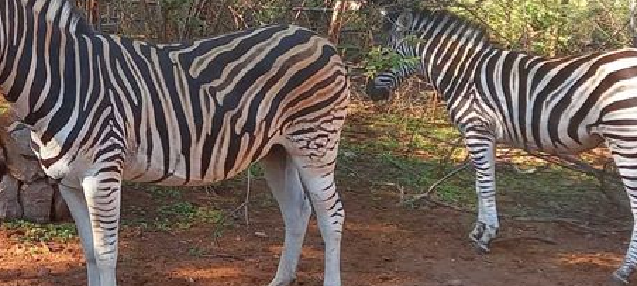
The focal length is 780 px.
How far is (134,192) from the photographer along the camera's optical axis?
763 centimetres

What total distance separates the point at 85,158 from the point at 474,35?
452cm

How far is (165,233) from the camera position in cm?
693

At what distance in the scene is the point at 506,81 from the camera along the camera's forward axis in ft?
24.1

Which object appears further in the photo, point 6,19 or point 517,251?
point 517,251

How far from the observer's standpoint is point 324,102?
539cm

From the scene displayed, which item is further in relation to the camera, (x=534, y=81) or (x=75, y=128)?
(x=534, y=81)

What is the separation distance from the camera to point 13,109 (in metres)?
4.32

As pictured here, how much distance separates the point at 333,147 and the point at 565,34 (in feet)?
20.6

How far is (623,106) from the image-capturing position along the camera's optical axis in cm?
670

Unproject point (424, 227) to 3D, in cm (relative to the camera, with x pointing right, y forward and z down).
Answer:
(97, 781, 80)

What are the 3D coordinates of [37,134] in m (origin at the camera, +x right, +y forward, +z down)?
(-1.61, 4.30, -0.04)

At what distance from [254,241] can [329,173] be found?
1765 mm

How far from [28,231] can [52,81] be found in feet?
8.80

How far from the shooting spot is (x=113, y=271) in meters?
4.51

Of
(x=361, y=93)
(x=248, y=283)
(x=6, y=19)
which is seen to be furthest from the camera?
(x=361, y=93)

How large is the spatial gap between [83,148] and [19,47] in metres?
0.68

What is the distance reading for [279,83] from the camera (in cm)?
517

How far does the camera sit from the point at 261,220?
7643 millimetres

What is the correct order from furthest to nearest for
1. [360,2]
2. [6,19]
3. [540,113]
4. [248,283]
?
[360,2]
[540,113]
[248,283]
[6,19]

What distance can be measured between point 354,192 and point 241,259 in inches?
99.2

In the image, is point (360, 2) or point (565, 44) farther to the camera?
point (565, 44)

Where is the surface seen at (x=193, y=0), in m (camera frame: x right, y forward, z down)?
(-1.16, 7.14, -1.33)
